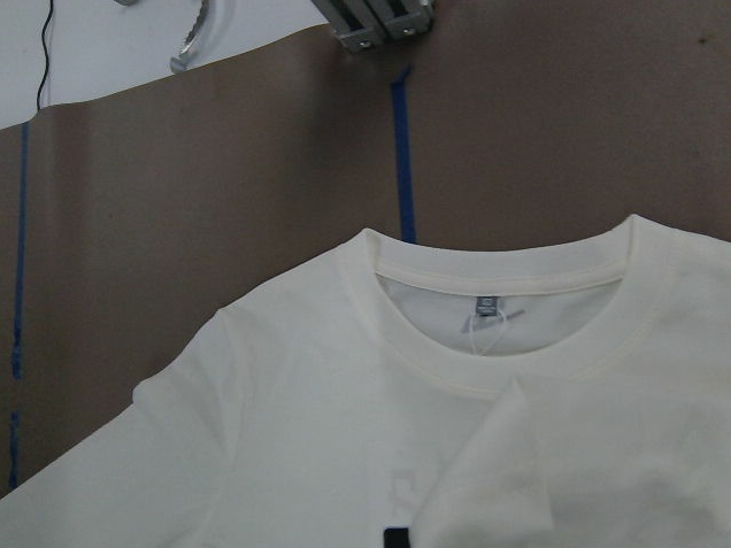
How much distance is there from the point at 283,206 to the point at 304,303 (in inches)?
3.07

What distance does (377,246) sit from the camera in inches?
14.52

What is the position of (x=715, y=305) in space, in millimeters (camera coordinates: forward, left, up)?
(286, -189, -17)

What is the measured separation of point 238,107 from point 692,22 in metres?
0.321

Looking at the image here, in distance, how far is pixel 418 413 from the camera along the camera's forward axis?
13.52 inches

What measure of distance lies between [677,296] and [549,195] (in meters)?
0.092

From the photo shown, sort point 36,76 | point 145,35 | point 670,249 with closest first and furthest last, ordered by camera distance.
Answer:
1. point 670,249
2. point 145,35
3. point 36,76

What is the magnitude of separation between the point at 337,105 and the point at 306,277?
0.131 m

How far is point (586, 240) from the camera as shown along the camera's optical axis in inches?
12.44

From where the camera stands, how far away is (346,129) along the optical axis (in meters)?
0.391

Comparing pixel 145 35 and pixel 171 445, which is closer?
pixel 171 445

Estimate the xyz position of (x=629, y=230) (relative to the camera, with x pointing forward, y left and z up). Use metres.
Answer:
(0.307, -0.153, 0.025)

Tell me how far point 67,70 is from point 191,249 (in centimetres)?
40.2

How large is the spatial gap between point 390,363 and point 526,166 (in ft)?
0.511

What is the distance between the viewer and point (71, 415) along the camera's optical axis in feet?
1.536

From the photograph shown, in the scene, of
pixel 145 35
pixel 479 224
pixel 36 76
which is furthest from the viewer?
pixel 36 76

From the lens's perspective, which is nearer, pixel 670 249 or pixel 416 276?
pixel 670 249

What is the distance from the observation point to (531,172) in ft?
1.096

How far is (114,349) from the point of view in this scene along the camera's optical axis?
45.8 cm

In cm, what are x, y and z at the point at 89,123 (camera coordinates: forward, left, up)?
(50.4, 26.2, 14.3)

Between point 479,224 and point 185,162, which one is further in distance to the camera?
point 185,162

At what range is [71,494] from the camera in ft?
1.497

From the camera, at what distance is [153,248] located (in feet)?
1.487
